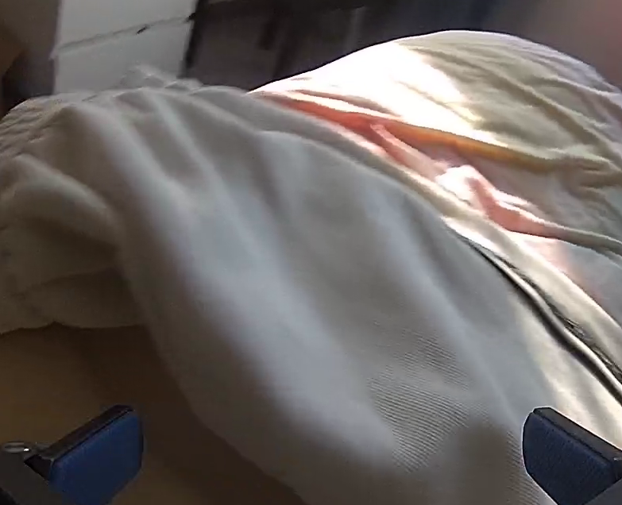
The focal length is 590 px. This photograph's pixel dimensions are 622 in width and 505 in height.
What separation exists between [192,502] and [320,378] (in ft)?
0.24

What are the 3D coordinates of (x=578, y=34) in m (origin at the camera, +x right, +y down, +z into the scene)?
(0.829, -0.691, 1.629)

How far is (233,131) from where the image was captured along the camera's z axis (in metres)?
0.27

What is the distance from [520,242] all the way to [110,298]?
0.26m

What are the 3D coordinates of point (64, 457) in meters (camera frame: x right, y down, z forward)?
(-0.047, 0.038, 0.101)

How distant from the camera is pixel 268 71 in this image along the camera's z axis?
175.3 centimetres

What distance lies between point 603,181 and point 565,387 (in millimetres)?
279

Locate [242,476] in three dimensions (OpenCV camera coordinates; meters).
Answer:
(-0.027, 0.088, 0.221)

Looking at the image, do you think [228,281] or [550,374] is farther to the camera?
[550,374]

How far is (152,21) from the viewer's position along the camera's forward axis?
1191 mm

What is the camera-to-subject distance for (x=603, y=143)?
0.52 metres

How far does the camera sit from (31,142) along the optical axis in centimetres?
22.2

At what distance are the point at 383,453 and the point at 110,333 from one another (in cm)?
13.1

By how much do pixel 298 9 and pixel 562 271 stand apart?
1.12 meters

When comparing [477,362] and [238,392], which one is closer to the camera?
[238,392]

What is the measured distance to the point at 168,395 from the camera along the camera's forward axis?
0.771 feet

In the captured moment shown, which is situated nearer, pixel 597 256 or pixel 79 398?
pixel 79 398

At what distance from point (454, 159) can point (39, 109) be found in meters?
0.30

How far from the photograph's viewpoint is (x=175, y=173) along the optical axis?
0.23 metres

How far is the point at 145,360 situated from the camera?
0.24 metres

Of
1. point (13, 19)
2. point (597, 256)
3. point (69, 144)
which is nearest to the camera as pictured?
point (69, 144)

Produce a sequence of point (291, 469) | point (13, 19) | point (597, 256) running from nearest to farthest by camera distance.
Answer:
point (291, 469) < point (597, 256) < point (13, 19)

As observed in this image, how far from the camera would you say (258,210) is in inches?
9.87
